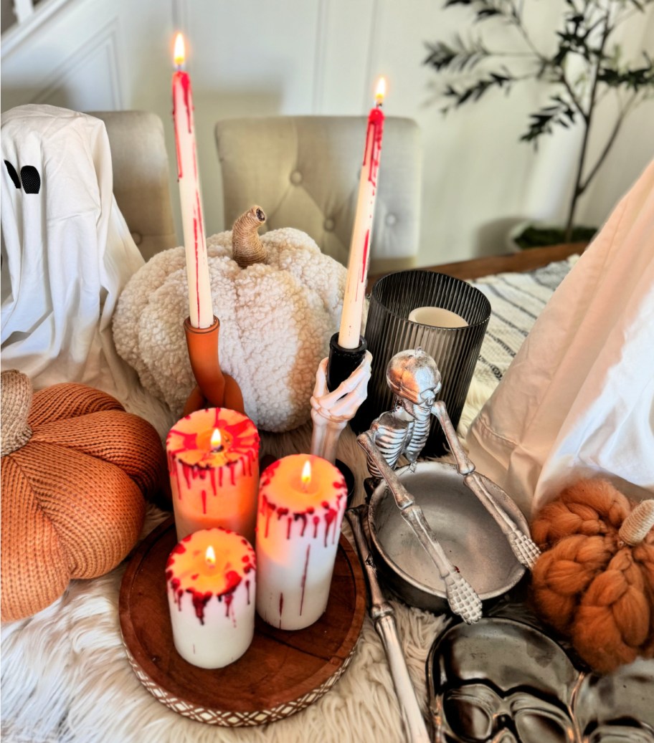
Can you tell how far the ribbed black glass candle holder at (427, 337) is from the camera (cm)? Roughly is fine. 103 centimeters
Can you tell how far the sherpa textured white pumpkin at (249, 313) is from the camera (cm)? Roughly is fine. 104 centimeters
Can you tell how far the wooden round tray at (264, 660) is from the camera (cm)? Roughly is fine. 87 centimeters
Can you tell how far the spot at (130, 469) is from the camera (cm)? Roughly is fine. 96 centimeters
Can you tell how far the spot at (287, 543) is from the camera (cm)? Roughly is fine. 83 centimeters
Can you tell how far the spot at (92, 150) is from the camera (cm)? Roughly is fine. 110 centimeters
